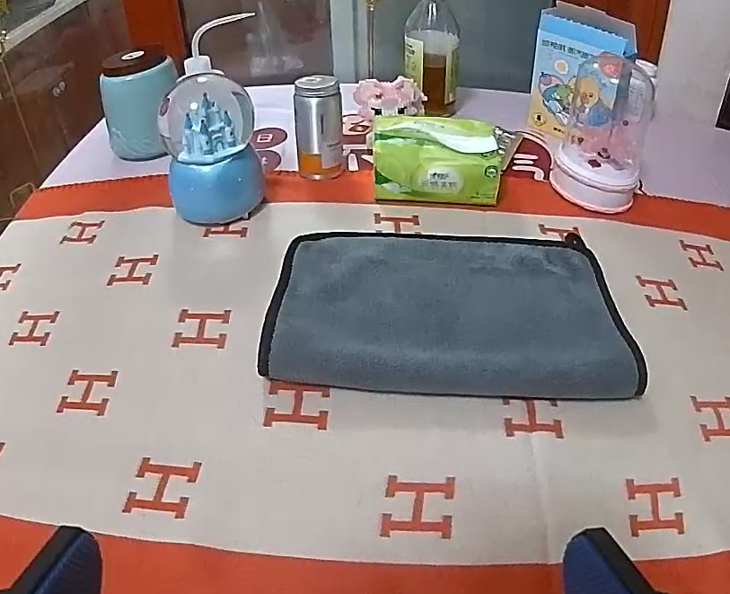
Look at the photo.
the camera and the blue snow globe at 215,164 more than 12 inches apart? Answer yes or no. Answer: Yes
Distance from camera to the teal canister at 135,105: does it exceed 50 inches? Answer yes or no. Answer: No
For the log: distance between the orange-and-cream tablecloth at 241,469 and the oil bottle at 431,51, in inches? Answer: 23.2
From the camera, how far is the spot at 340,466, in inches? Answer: 14.3
